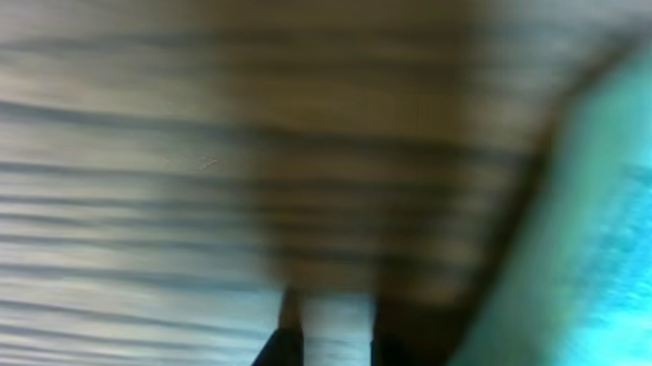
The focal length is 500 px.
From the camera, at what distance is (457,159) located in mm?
82

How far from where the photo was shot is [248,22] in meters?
0.077

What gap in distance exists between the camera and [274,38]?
7.7 cm

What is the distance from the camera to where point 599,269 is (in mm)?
86

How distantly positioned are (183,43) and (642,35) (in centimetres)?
7.1

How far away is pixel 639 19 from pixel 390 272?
0.188 feet

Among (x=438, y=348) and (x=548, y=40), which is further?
(x=438, y=348)

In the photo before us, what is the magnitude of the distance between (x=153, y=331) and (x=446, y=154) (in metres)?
0.067

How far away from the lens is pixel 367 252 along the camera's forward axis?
90 mm

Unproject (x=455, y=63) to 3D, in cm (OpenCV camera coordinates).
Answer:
(2.0, -1.9, 7.6)

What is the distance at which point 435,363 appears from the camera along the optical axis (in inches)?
3.84

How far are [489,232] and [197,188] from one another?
0.052m

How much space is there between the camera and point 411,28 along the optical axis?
74 mm

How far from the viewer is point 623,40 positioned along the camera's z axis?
0.236 feet

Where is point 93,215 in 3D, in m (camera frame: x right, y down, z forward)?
(-0.042, 0.006, 0.092)

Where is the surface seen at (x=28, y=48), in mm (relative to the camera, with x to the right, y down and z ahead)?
(-48, -22, 81)

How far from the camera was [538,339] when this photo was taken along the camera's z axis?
0.093 metres
